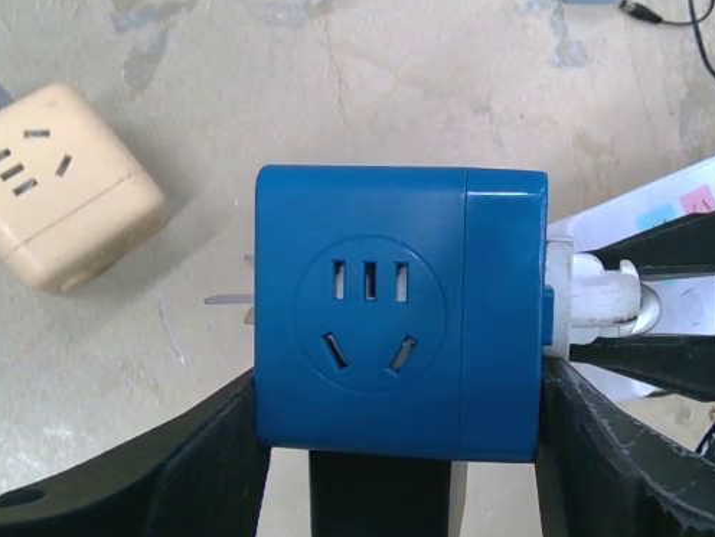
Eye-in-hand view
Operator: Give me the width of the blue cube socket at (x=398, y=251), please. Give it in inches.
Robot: 2.2 in.
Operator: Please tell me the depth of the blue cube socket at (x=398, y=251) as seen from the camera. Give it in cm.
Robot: 11.9 cm.
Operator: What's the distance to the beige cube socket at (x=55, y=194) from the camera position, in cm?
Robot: 21.5 cm.
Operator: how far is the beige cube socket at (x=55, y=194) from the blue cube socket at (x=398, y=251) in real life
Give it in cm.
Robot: 16.1 cm.
